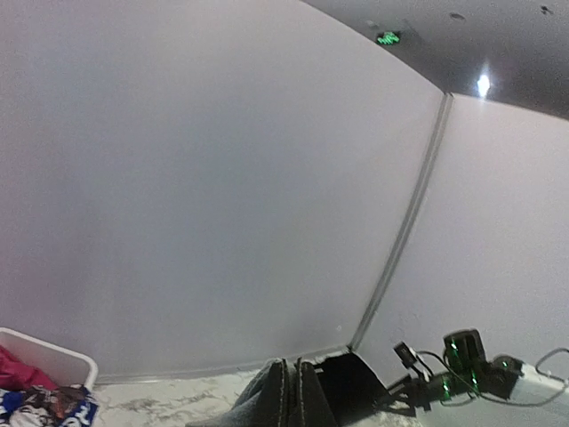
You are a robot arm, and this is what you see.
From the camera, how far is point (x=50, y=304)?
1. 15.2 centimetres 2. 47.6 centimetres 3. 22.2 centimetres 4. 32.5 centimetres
2
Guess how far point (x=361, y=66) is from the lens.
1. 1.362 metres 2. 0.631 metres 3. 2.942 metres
2
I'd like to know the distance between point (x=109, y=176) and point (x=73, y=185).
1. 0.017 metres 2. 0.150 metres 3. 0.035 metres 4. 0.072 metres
4
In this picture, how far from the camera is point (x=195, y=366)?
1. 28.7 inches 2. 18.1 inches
1
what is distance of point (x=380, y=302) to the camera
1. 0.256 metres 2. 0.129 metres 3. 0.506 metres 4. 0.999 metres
4
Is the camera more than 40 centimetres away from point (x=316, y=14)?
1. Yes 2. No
1
